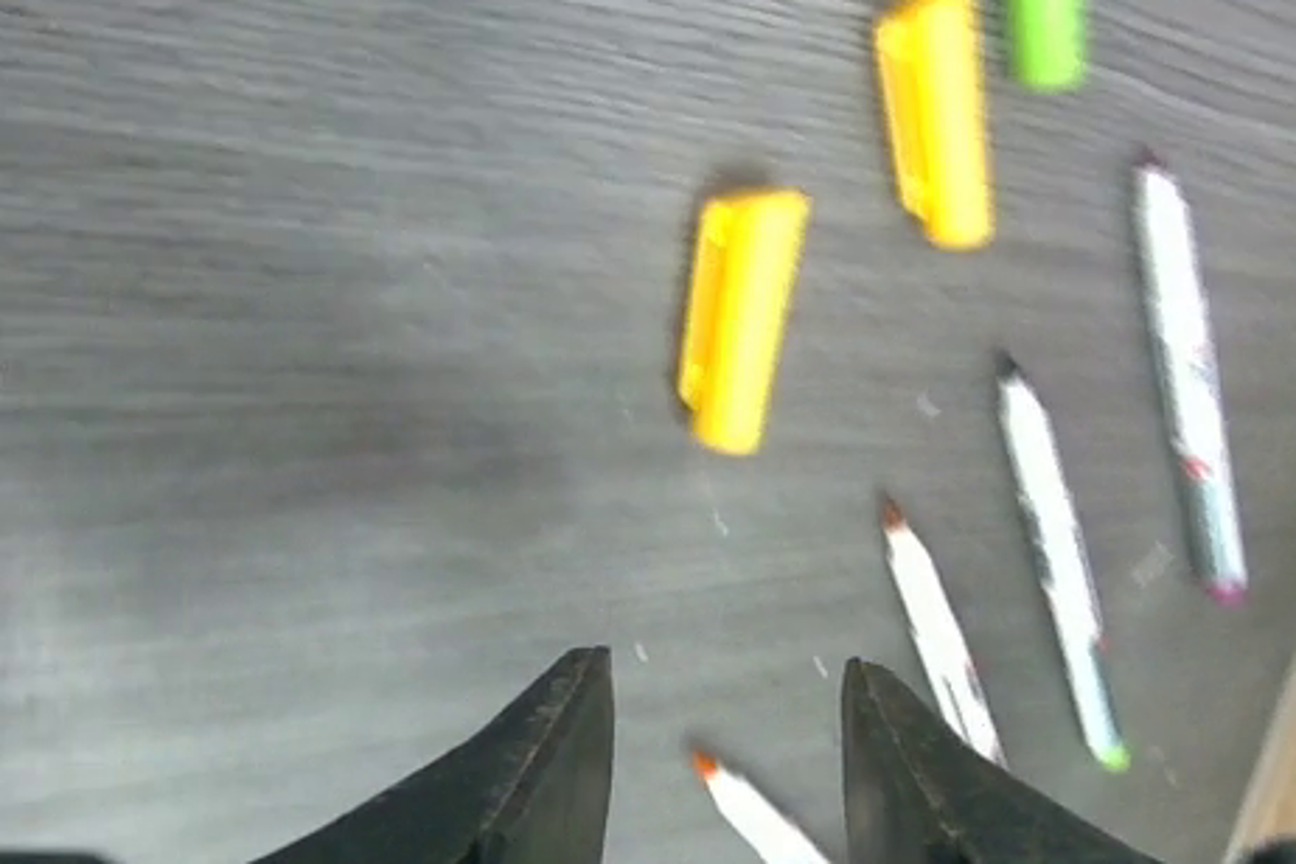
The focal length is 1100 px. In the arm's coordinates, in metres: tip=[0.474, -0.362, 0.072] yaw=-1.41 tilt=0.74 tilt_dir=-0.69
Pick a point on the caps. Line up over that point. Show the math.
Caps: pixel (741, 321)
Where the gripper would land: (568, 556)
Offset right in the picture ≈ 0.025 m
Offset up in the picture ≈ 0.038 m
Picture right, in the arm's axes = (cos(yaw), sin(yaw)) = (cos(-1.41), sin(-1.41)) = (0.160, -0.987)
Picture up, in the arm's axes = (-sin(yaw), cos(yaw)) = (0.987, 0.160)
Move = offset right × picture right + offset up × picture up = 0.025 × (0.160, -0.987) + 0.038 × (0.987, 0.160) = (0.042, -0.019) m
New position = tip + move = (0.474, -0.362) + (0.042, -0.019) = (0.516, -0.381) m
Length of the move = √(0.042² + (-0.019)²) = 0.046 m
Lined up to begin with (within 0.02 m)? 0.046 ≥ 0.02, so no
